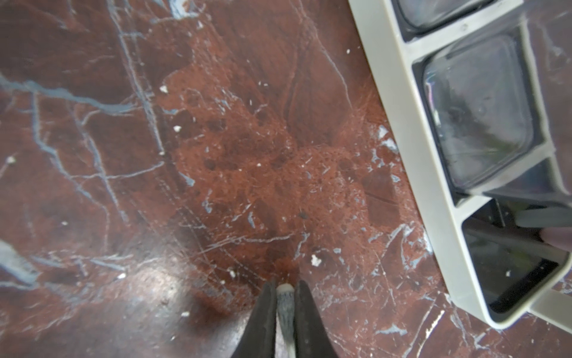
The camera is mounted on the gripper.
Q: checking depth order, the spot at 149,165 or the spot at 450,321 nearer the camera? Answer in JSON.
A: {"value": "spot at 149,165"}
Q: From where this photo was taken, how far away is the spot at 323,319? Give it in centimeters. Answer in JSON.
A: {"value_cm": 10.7}
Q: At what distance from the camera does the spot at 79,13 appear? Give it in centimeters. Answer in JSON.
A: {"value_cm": 7.5}
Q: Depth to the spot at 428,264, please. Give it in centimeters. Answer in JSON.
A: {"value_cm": 12.1}
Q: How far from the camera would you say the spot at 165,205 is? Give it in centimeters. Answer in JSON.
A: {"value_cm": 8.6}
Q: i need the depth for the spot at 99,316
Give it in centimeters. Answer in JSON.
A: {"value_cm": 8.2}
